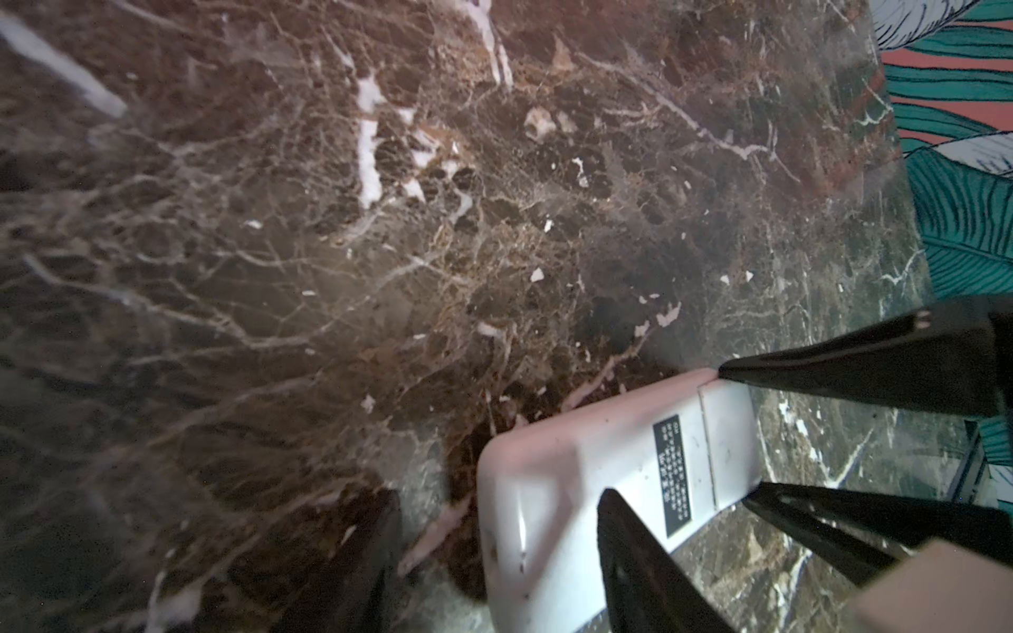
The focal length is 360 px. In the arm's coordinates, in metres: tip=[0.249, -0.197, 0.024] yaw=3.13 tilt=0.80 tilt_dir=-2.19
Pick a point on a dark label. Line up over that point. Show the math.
Dark label: at (666, 429)
Spot straight below the gripper: (489, 509)
Offset right in the picture ≈ 0.074 m
Offset up in the picture ≈ 0.014 m
Picture right, in the arm's axes = (cos(yaw), sin(yaw)) = (cos(3.13), sin(3.13)) = (-1.000, 0.012)
Picture up, in the arm's axes = (-sin(yaw), cos(yaw)) = (-0.012, -1.000)
Move = offset right × picture right + offset up × picture up = 0.074 × (-1.000, 0.012) + 0.014 × (-0.012, -1.000) = (-0.074, -0.013) m
Goal = tip + move = (0.249, -0.197) + (-0.074, -0.013) = (0.175, -0.210) m
Length of the move = √((-0.074)² + (-0.013)²) = 0.075 m
Lined up before moving (within 0.02 m)? 0.075 ≥ 0.02, so no
